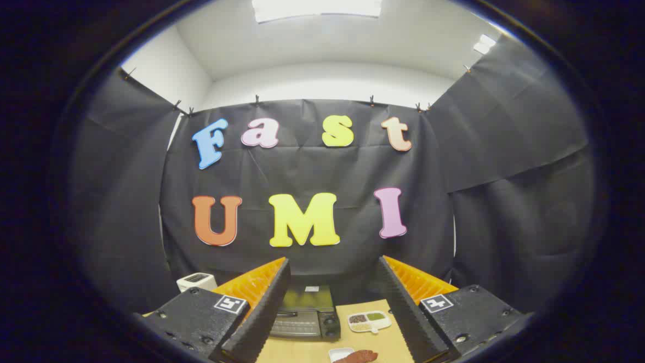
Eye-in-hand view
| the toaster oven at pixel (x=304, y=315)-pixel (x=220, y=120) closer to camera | the toaster oven at pixel (x=304, y=315) |
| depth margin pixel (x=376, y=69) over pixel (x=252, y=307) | 156.4 cm |
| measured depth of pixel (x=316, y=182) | 93.4 cm |
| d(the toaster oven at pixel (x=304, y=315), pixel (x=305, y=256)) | 44.4 cm |
